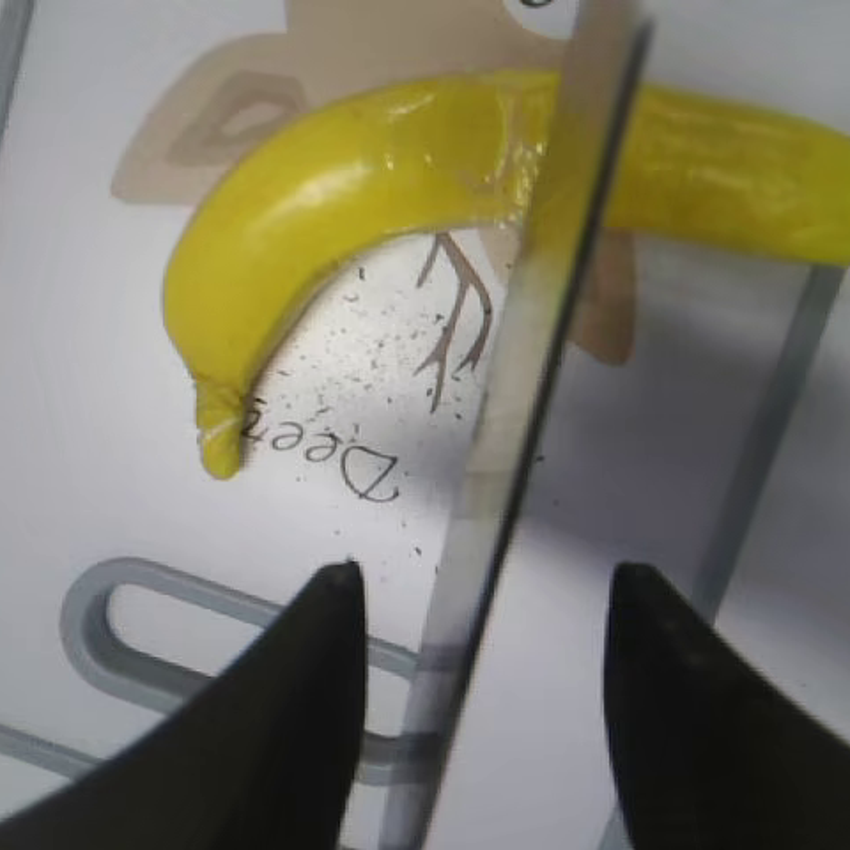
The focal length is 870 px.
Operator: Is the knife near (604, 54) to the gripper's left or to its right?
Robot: right
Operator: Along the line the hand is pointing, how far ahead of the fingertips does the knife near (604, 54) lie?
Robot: 126 millimetres
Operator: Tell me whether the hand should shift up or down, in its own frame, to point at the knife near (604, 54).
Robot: up
